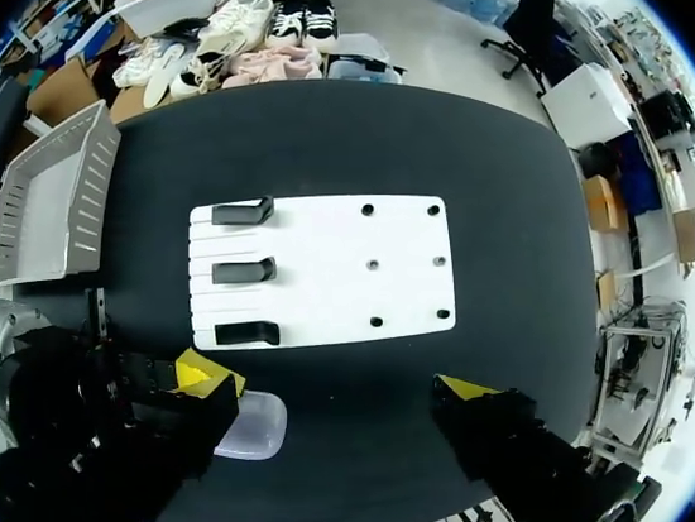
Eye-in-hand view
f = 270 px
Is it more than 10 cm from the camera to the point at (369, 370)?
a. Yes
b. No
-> a. Yes
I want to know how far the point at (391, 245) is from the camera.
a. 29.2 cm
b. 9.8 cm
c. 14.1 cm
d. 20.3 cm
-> a. 29.2 cm
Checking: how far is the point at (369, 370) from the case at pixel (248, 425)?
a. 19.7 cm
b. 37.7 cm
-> a. 19.7 cm
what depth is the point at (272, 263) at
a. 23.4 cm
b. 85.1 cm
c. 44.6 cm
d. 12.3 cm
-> a. 23.4 cm
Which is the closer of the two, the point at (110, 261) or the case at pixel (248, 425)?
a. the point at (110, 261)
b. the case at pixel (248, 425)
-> b. the case at pixel (248, 425)
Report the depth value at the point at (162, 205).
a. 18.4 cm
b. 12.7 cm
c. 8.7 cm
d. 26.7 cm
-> d. 26.7 cm
